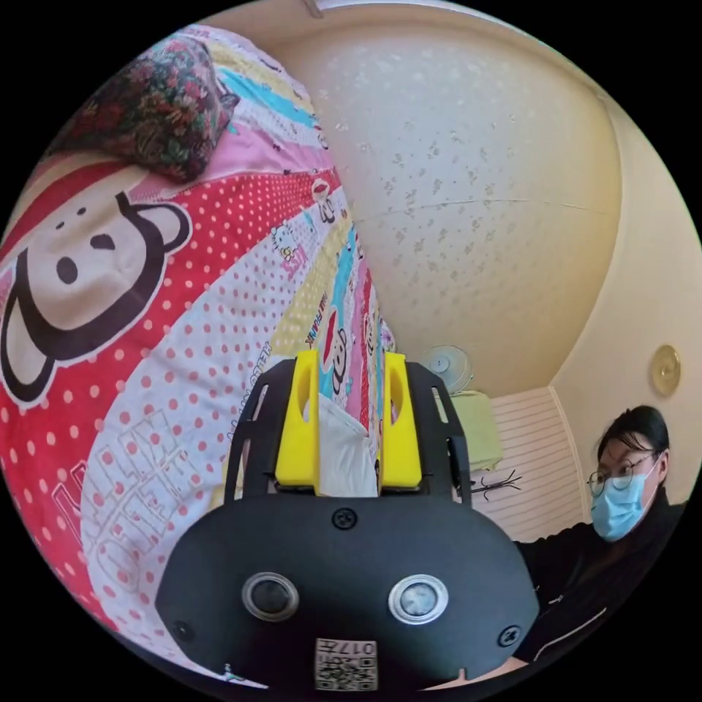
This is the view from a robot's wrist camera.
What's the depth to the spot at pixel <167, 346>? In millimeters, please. Somewhere near 136 mm.
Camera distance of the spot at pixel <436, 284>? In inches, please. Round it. I'd say 59 in.
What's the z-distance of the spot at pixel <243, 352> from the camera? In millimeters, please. Roughly 238 mm from the viewpoint.
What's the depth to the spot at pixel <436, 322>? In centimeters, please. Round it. 177 cm from the camera.
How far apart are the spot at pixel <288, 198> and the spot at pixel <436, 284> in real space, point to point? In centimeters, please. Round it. approx 137 cm
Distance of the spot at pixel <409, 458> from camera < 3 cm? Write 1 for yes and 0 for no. 0
